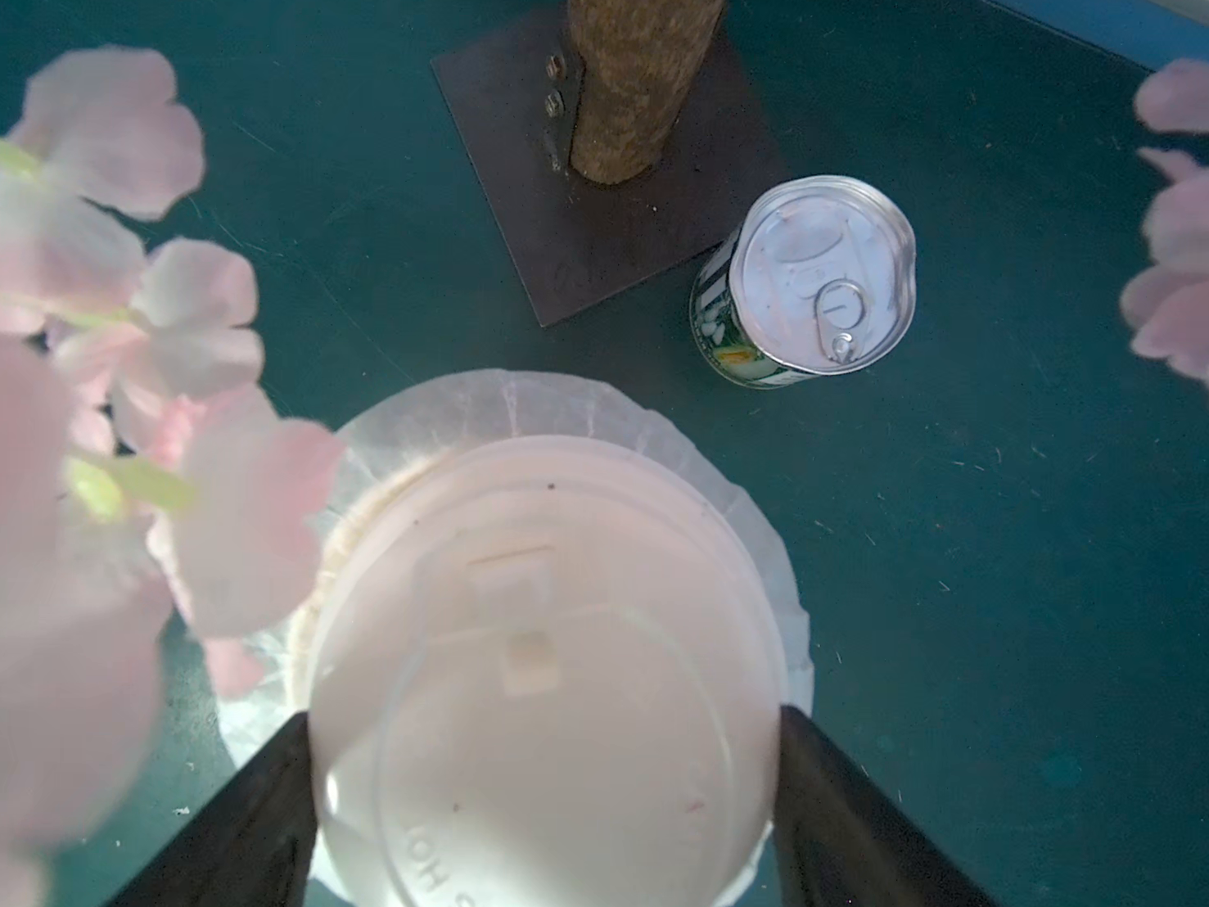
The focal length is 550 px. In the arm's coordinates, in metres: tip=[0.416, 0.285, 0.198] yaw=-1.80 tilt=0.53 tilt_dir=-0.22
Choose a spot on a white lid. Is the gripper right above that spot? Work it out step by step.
White lid: at (550, 679)
Going straight down, the gripper lands at: (531, 764)
Offset right in the image ≈ 0.002 m
Offset up in the image ≈ 0.016 m
Image right, in the arm's axes = (cos(yaw), sin(yaw)) = (cos(-1.80), sin(-1.80)) = (-0.227, -0.974)
Image up, in the arm's axes = (-sin(yaw), cos(yaw)) = (0.974, -0.227)
Move = offset right · image right + offset up · image up = 0.002 · (-0.227, -0.974) + 0.016 · (0.974, -0.227) = (0.015, -0.006) m
Goal = tip + move = (0.416, 0.285) + (0.015, -0.006) = (0.431, 0.279) m
Length of the move = √(0.015² + (-0.006)²) = 0.016 m
Lined up (within 0.02 m)? 0.016 < 0.02, so yes
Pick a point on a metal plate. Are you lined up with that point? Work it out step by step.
Metal plate: at (588, 236)
Going straight down, the gripper lands at: (531, 764)
Offset right in the image ≈ 0.027 m
Offset up in the image ≈ 0.165 m
Image right, in the arm's axes = (cos(yaw), sin(yaw)) = (cos(-1.80), sin(-1.80)) = (-0.227, -0.974)
Image up, in the arm's axes = (-sin(yaw), cos(yaw)) = (0.974, -0.227)
Move = offset right · image right + offset up · image up = 0.027 · (-0.227, -0.974) + 0.165 · (0.974, -0.227) = (0.155, -0.064) m
Goal = tip + move = (0.416, 0.285) + (0.155, -0.064) = (0.571, 0.221) m
Length of the move = √(0.155² + (-0.064)²) = 0.168 m
Lined up (within 0.02 m)? 0.168 ≥ 0.02, so no
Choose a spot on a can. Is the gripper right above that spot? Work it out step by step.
Can: at (801, 297)
Going straight down, the gripper lands at: (531, 764)
Offset right in the image ≈ 0.107 m
Offset up in the image ≈ 0.116 m
Image right, in the arm's axes = (cos(yaw), sin(yaw)) = (cos(-1.80), sin(-1.80)) = (-0.227, -0.974)
Image up, in the arm's axes = (-sin(yaw), cos(yaw)) = (0.974, -0.227)
Move = offset right · image right + offset up · image up = 0.107 · (-0.227, -0.974) + 0.116 · (0.974, -0.227) = (0.089, -0.131) m
Goal = tip + move = (0.416, 0.285) + (0.089, -0.131) = (0.505, 0.154) m
Length of the move = √(0.089² + (-0.131)²) = 0.158 m
Lined up (within 0.02 m)? 0.158 ≥ 0.02, so no
